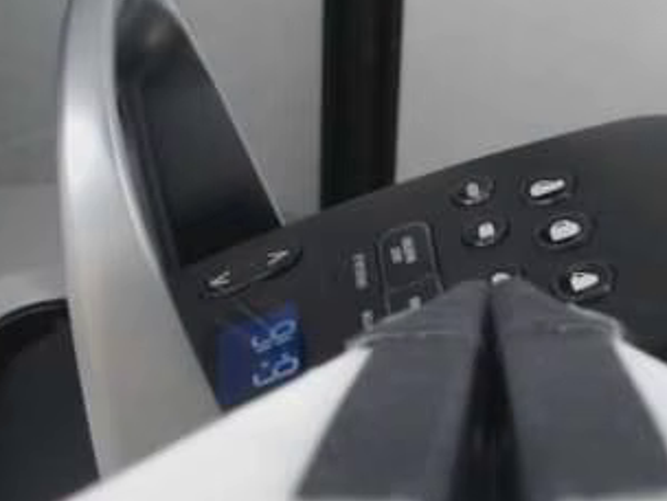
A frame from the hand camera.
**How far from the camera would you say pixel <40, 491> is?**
25.6 centimeters

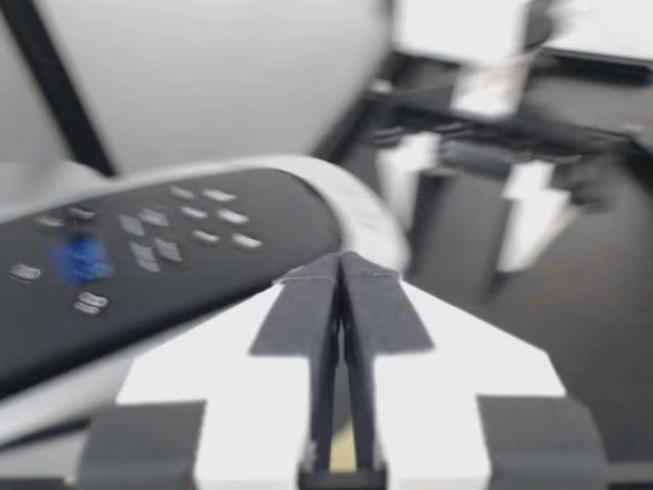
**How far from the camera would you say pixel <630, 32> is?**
84.9 centimeters

